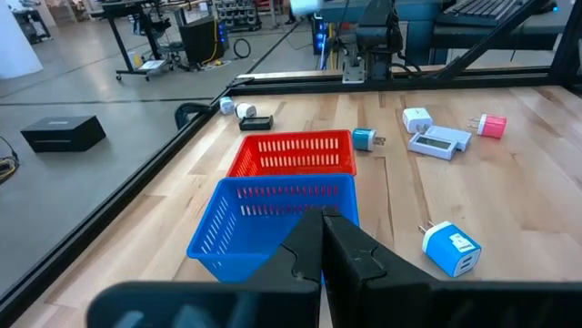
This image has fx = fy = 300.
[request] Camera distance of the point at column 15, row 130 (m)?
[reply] 2.774
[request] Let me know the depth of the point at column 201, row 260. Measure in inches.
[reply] 10.2
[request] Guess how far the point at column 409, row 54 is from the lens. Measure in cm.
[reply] 95.2
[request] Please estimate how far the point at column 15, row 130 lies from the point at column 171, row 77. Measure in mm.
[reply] 1613
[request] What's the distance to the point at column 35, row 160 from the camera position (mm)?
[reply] 2261
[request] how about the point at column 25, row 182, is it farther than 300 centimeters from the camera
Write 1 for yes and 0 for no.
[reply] 0
